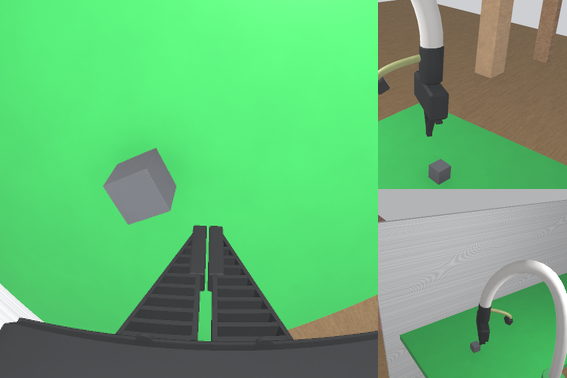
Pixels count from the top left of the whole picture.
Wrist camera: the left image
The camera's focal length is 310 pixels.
distance the cube at pixel (141, 187) to the spot at pixel (46, 319): 27.9 cm.
the spot at pixel (356, 174) / the spot at pixel (128, 100) distance: 17.2 cm.
the spot at pixel (46, 319)/the spot at pixel (219, 109) farther from lens: The spot at pixel (46, 319).
the cube at pixel (141, 187) distance from viewpoint: 18.8 cm.
true distance the spot at pixel (219, 109) to the spot at pixel (135, 238): 12.9 cm.
the spot at pixel (135, 238) vs the spot at pixel (128, 100) farther: The spot at pixel (135, 238).
